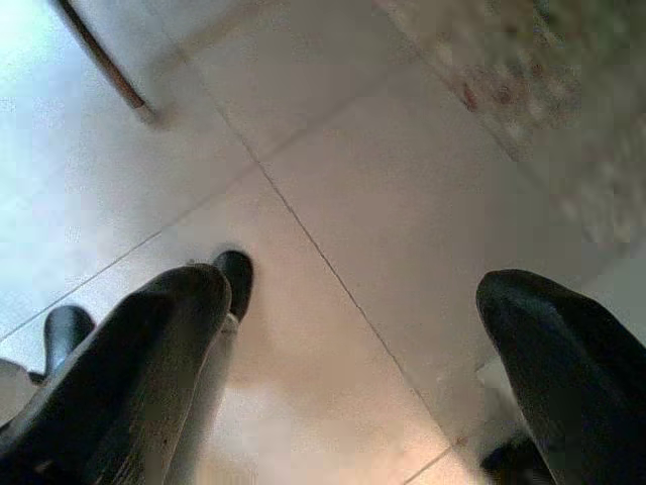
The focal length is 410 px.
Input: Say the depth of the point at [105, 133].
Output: 626 mm
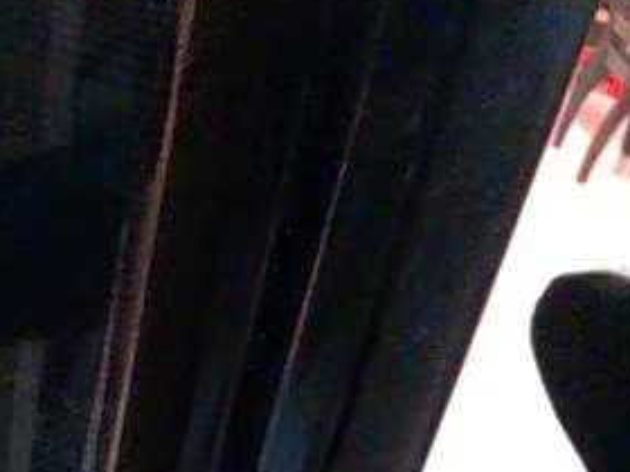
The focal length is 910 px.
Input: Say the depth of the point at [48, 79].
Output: 87 mm
